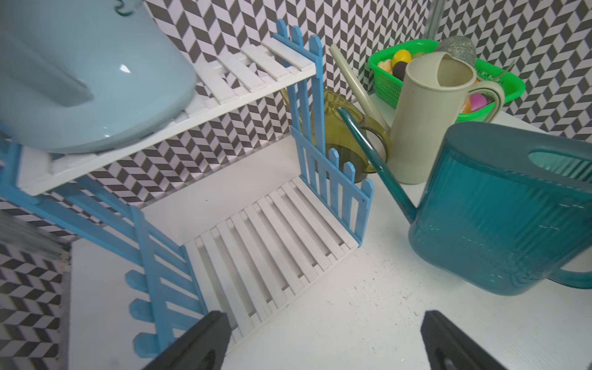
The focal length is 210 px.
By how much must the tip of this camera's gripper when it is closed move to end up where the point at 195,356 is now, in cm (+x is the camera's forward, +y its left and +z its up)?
(-2.8, 3.7, 0.0)

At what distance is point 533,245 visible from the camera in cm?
21.2

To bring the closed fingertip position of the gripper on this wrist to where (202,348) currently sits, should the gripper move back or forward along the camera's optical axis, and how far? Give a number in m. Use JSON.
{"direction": "back", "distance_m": 0.024}

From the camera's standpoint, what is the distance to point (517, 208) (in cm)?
20.0

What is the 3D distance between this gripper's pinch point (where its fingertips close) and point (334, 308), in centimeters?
28.9

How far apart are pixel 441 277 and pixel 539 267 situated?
0.15 metres

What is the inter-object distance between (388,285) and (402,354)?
0.09 metres

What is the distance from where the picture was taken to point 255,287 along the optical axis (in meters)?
0.37

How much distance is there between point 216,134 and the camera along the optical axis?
52.3 centimetres

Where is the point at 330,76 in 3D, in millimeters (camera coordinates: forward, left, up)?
(630, -67, 334)

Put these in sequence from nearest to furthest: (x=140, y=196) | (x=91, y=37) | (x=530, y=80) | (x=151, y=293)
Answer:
(x=91, y=37), (x=151, y=293), (x=140, y=196), (x=530, y=80)

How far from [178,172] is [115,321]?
12.01 inches

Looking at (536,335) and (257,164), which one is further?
(257,164)

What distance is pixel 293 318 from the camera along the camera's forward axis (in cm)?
34.4

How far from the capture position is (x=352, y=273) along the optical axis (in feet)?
1.24

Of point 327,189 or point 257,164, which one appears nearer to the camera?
point 327,189

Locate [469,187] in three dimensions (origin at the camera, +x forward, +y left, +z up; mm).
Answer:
(212, -165, 6)

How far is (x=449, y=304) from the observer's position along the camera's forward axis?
34.1 cm

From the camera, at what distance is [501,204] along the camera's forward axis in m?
0.20

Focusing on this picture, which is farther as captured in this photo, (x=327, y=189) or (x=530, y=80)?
(x=530, y=80)

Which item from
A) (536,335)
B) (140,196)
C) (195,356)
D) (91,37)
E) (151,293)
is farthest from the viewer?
(140,196)

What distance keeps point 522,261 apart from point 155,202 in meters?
0.68

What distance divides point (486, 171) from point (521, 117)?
68.6 cm

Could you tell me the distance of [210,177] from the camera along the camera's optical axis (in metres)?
0.53

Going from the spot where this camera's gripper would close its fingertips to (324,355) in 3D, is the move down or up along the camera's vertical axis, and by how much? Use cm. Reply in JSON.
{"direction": "down", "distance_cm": 18.0}

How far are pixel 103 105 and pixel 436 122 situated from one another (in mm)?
448

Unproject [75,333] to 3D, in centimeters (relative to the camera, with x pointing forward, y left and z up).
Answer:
(36.0, 40.8, -22.8)
